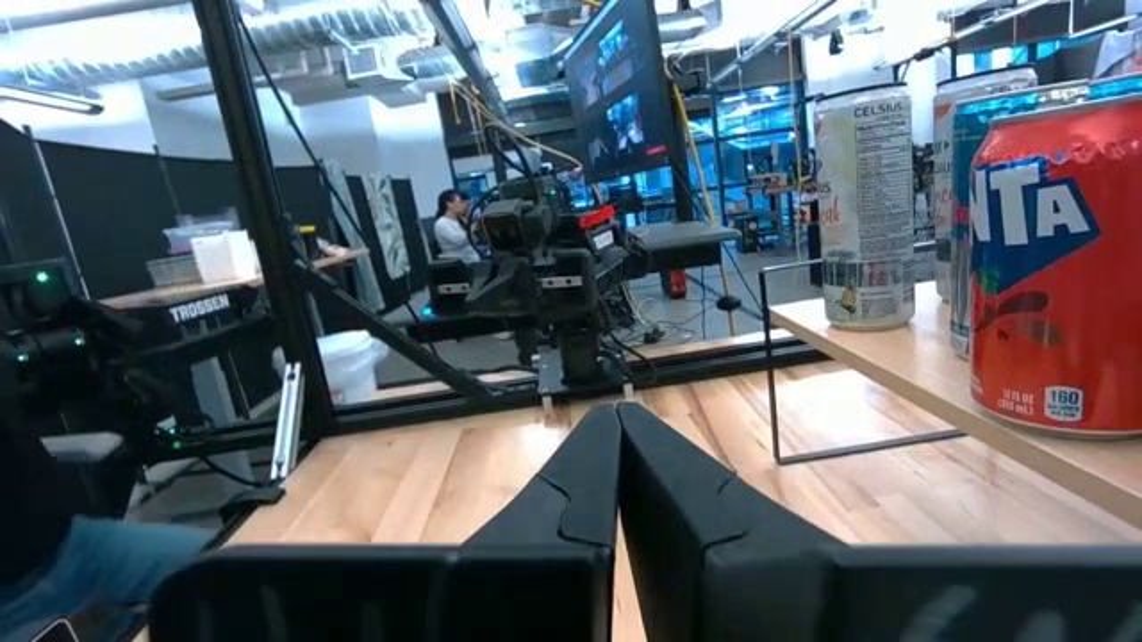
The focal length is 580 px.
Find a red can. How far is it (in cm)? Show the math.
Pixel: (1057, 168)
Edge pixels: (1056, 109), (1056, 430)
Apparent size = 430 - 109 = 321 px
True size ≈ 11.6 cm
Distance from the camera = focal length * true size / apparent size = 580 * 11.6 / 321 = 21.0 cm
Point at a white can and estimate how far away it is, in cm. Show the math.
Pixel: (862, 116)
Edge pixels: (861, 89), (871, 329)
Apparent size = sqrt((871 - 861)^2 + (329 - 89)^2) = 240 px
True size ≈ 15.5 cm
Distance from the camera = focal length * true size / apparent size = 580 * 15.5 / 240 = 37.5 cm
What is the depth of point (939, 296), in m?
0.440
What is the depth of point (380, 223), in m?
5.132
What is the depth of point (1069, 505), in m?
0.406
